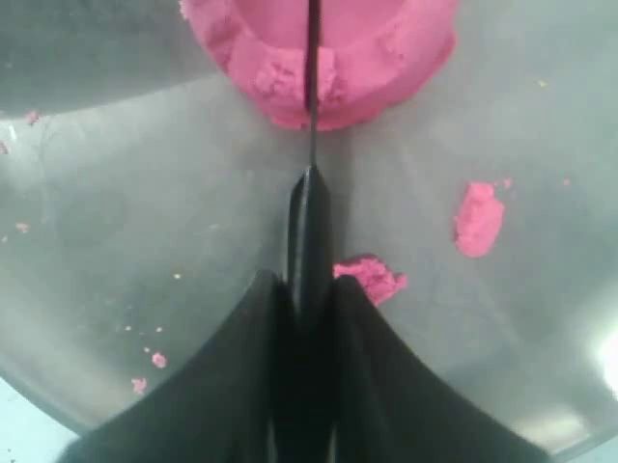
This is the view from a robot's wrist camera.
[request] In the real world, how long is the pink dough at (481, 211)?
[reply] 2.1 centimeters
[request] The pink dough at (481, 211): how wide?
[reply] 1.3 centimeters
